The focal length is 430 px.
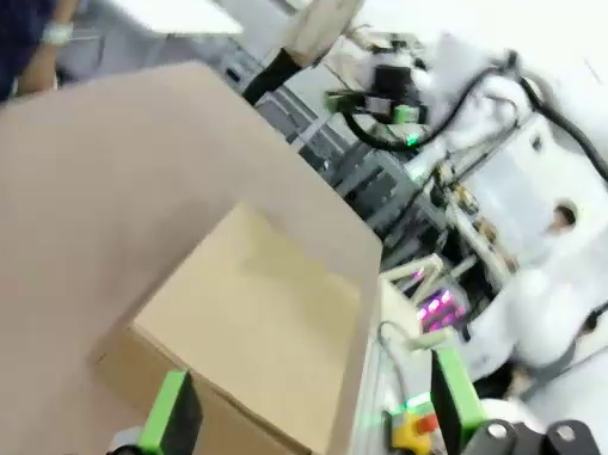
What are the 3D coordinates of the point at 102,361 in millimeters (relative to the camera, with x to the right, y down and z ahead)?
(-170, 111, 326)

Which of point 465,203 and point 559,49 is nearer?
point 465,203

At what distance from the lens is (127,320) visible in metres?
0.382

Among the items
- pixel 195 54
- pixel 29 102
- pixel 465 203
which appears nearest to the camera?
pixel 29 102

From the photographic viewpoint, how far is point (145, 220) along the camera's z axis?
0.483m

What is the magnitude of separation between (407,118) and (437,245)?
2.107m

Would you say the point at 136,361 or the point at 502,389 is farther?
the point at 502,389

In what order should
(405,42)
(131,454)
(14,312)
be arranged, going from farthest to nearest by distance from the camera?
(405,42)
(14,312)
(131,454)

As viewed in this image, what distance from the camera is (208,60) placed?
10.124 feet

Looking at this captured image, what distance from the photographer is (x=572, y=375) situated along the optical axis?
96.18 inches

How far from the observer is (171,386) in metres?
0.130

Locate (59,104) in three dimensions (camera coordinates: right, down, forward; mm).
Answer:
(-315, -162, 485)

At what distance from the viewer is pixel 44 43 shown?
481 millimetres

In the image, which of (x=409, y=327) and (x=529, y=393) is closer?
(x=409, y=327)

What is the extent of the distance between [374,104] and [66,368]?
20.64 inches

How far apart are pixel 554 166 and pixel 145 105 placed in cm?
290.3

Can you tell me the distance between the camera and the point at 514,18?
3.195 m

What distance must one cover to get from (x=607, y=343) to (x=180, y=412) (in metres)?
3.171

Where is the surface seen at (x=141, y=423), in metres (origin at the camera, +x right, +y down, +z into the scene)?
(-0.139, 0.165, 0.325)

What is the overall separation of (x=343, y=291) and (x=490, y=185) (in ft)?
7.562

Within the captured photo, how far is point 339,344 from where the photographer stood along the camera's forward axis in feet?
1.451

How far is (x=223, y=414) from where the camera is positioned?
1.058 feet

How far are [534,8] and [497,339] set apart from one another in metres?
3.539
